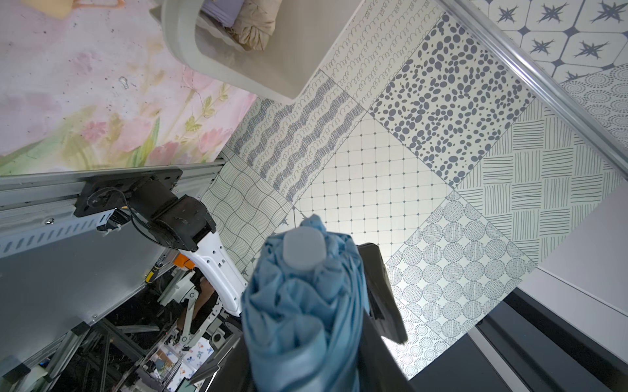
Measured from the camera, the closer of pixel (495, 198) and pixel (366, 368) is pixel (366, 368).
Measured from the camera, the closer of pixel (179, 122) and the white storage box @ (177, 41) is the white storage box @ (177, 41).
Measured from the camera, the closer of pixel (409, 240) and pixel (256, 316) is pixel (256, 316).
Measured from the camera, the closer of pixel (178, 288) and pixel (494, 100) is pixel (494, 100).
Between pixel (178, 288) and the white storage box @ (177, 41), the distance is 1.395 metres.
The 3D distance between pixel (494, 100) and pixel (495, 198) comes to 0.263 metres.
